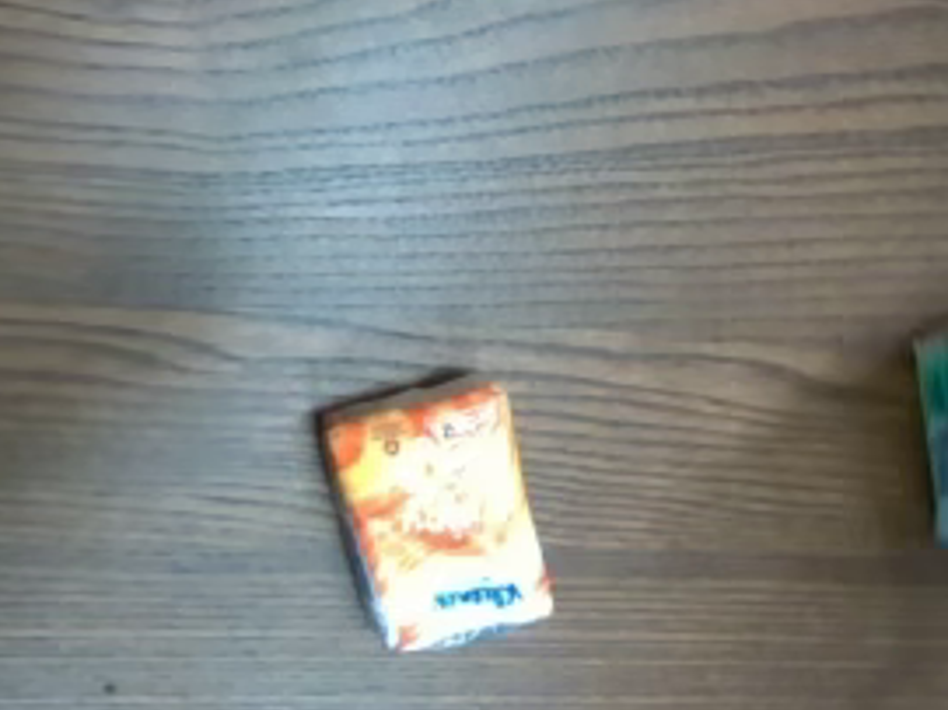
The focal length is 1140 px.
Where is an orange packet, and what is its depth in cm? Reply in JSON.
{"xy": [421, 445], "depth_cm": 32.5}
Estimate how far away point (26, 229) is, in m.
0.32
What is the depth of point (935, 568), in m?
0.41
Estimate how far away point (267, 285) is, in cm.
33.7
